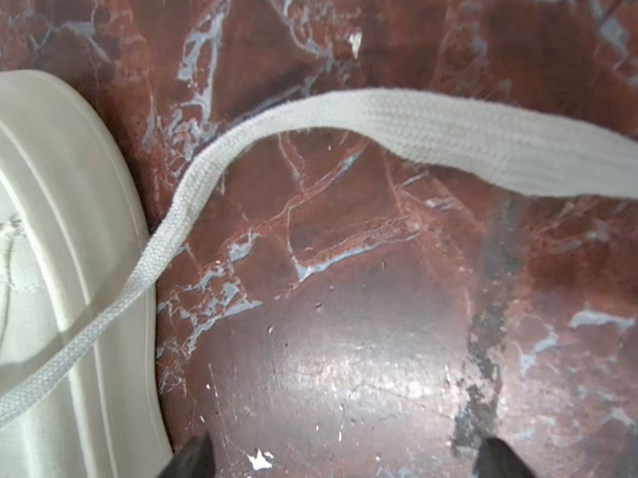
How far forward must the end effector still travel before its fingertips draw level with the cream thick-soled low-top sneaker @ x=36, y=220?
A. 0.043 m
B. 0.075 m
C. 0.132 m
B
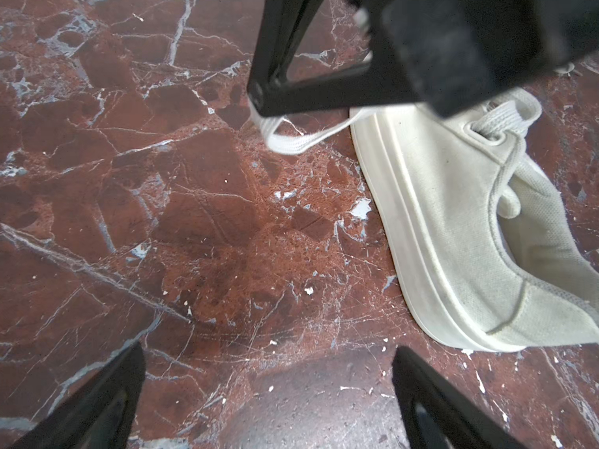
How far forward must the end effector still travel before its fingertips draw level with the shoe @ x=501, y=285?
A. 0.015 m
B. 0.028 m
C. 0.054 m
C
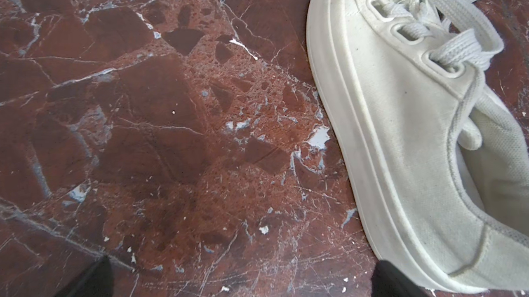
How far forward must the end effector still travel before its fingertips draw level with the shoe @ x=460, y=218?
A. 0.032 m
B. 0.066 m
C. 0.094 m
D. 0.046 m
D
